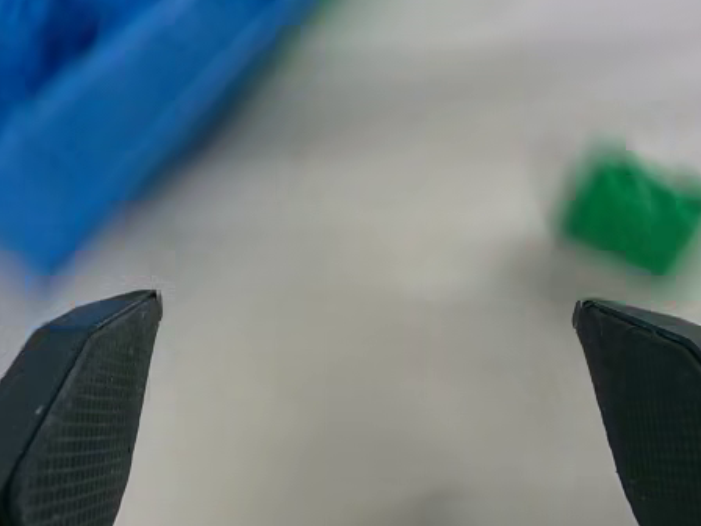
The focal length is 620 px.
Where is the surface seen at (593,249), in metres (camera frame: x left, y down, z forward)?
(-0.062, -0.003, 0.159)

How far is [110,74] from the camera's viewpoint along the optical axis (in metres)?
0.148

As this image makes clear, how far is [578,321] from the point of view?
10.4 centimetres

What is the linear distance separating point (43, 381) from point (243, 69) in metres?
0.130

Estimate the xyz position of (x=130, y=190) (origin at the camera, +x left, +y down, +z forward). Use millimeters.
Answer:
(55, -18, 153)

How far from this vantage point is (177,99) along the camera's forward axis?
6.32 inches

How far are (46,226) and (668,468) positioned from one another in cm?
13.1

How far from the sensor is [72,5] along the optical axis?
187 mm

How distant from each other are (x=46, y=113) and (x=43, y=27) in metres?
0.067

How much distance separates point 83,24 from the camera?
0.605 ft

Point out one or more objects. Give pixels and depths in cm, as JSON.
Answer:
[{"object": "block", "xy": [637, 210], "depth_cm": 14.5}]

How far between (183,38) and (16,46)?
66 mm

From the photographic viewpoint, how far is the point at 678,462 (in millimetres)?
74

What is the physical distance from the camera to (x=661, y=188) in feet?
0.483

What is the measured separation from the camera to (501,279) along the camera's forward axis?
0.158 metres
